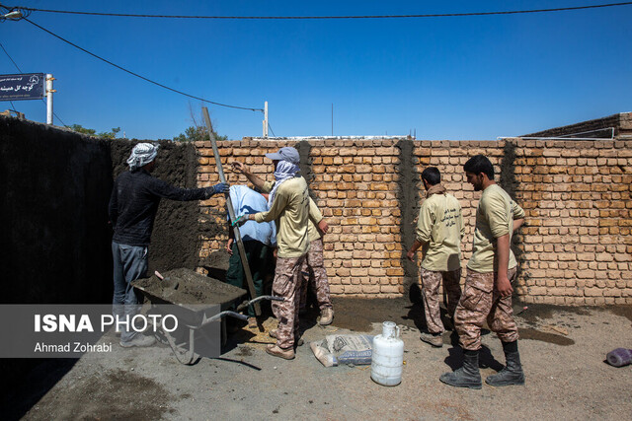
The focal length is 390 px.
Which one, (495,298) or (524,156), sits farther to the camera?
(524,156)

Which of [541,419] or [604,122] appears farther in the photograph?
[604,122]

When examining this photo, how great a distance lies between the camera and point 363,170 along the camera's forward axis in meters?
5.77

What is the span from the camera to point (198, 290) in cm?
401

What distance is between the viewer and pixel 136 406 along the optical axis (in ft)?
10.1

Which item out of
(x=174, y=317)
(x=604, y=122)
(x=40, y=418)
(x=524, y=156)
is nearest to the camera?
(x=40, y=418)

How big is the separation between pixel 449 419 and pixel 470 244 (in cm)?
312

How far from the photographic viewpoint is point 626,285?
19.0 feet

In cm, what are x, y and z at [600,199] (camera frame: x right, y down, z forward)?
(418, -16, 575)

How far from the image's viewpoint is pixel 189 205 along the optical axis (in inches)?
224

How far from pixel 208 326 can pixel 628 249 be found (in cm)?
598

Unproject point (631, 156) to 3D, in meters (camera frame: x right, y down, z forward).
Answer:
(4.59, -0.79, 5.71)

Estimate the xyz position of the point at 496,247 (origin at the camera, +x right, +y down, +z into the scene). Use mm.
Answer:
(1503, 313, 3273)

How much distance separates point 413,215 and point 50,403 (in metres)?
4.62

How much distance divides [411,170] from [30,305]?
4.78 m

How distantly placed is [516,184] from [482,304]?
10.1 feet

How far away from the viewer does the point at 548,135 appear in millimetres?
9320

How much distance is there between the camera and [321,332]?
468cm

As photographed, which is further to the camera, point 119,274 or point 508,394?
point 119,274

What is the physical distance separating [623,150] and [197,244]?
6360mm

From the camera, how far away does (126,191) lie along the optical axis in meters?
3.93

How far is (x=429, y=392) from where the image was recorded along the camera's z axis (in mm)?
3385

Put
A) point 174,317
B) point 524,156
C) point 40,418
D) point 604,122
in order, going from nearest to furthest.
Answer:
point 40,418 < point 174,317 < point 524,156 < point 604,122
